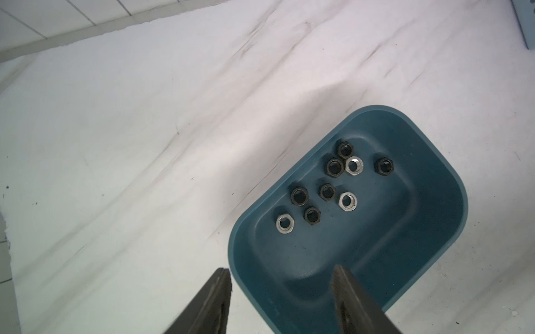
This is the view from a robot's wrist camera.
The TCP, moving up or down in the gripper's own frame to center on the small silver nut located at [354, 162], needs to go 2 cm down.
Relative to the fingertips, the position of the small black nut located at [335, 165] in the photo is higher.
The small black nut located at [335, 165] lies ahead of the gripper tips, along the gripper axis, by 16 cm.
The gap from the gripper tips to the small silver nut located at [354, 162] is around 20 cm.
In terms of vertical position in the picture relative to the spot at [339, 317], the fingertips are further up.
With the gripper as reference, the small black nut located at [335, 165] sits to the right.
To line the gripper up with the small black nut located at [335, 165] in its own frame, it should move 8 cm right and 2 cm down.
